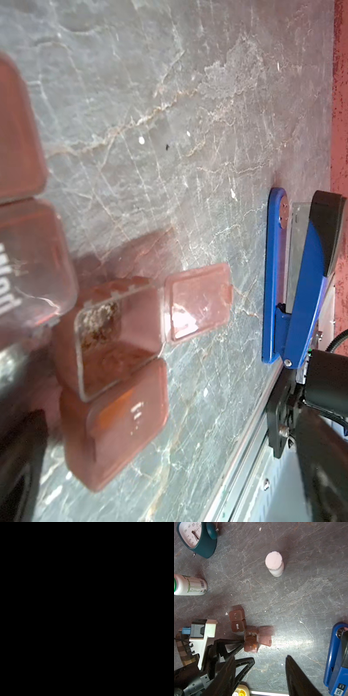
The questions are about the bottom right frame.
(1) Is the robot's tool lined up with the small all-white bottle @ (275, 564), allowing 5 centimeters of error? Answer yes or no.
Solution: No.
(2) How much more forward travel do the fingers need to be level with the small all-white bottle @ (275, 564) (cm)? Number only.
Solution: 14
